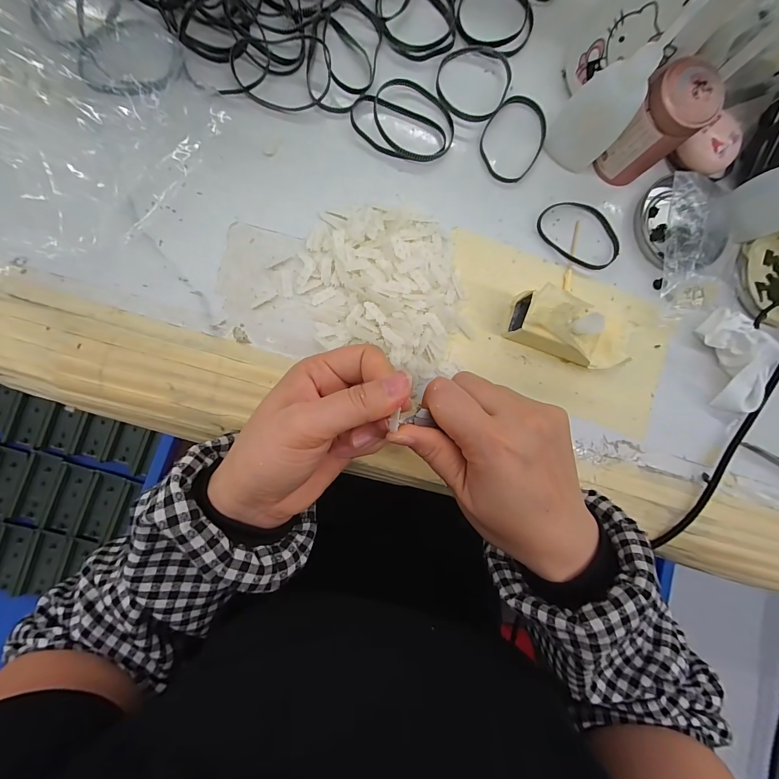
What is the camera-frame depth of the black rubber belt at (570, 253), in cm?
27.6
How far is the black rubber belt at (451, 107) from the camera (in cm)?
26.5
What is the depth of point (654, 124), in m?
0.231
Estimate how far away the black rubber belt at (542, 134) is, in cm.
27.0
